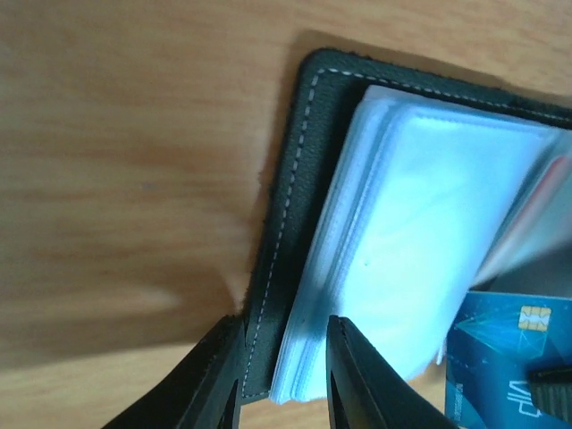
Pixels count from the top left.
- larger camera distance pixel (481, 361) or pixel (523, 23): pixel (481, 361)
- sensor-to-pixel (509, 157) distance: 9.2 cm
- camera-to-pixel (541, 254) distance: 12.4 cm
